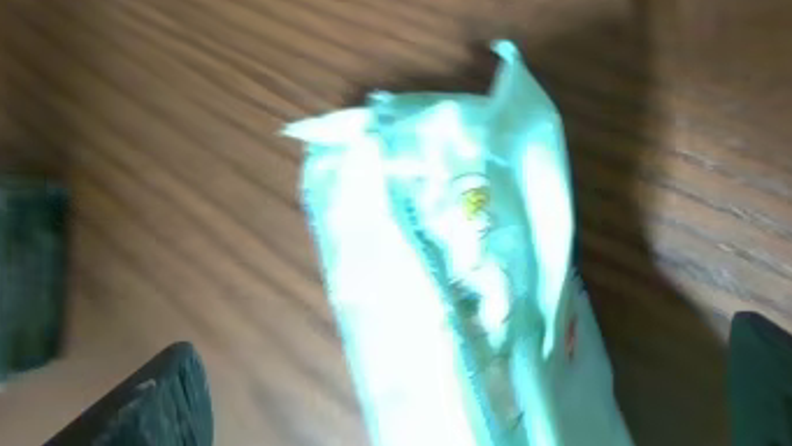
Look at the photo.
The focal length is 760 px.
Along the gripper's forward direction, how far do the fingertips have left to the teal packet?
4.9 cm ahead.
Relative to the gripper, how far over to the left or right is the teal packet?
Best guess: 0.2 cm left.
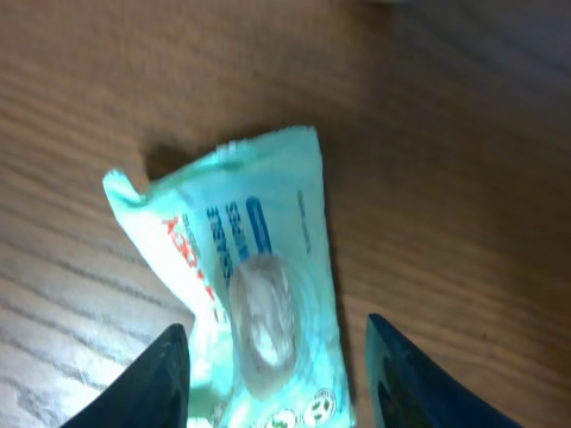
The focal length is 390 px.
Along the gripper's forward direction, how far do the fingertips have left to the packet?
3.9 cm ahead.
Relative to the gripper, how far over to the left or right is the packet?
Best guess: 1.4 cm left.
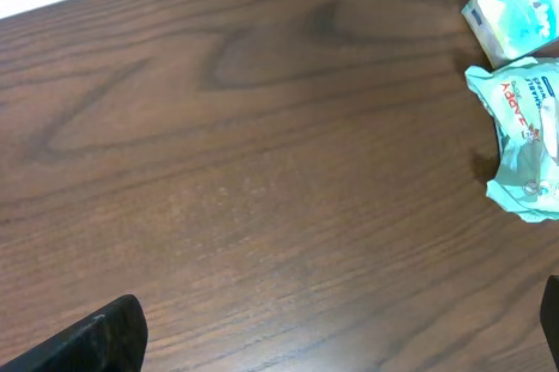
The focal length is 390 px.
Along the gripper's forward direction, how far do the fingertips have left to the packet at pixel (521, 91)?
18.7 cm ahead.
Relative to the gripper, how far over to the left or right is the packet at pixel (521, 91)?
Best guess: 12.4 cm right.
